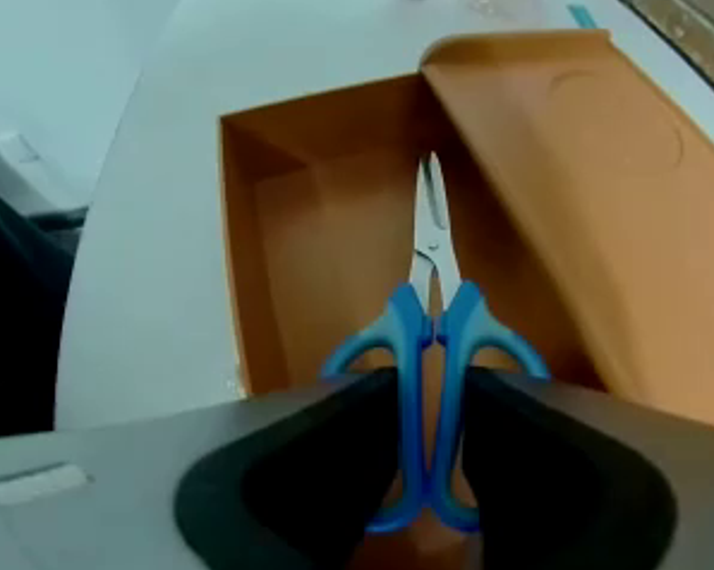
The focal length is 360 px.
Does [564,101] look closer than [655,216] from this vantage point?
No

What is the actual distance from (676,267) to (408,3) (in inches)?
14.22

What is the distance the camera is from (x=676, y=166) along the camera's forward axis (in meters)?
0.13

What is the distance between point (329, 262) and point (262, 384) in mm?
80

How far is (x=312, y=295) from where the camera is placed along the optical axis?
19.0 centimetres

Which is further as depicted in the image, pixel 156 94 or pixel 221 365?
pixel 156 94

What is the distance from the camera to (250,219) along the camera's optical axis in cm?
19.0

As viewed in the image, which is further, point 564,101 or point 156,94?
point 156,94

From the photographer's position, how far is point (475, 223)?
19.6cm

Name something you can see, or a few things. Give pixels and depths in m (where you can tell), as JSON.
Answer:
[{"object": "lid", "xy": [648, 223], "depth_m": 0.121}, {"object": "box", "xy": [305, 250], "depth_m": 0.200}, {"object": "scissors", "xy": [427, 350]}]

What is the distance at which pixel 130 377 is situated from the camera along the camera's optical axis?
0.18 metres

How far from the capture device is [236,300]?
133mm

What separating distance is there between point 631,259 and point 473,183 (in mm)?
109

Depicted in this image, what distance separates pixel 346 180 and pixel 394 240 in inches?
1.96

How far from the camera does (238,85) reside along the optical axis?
0.26 meters

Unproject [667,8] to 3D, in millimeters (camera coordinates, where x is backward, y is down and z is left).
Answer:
(-259, -341, -389)

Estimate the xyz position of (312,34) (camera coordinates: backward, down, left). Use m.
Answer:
(-0.282, -0.224, 0.051)

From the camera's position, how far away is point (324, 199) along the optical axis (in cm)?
21.0
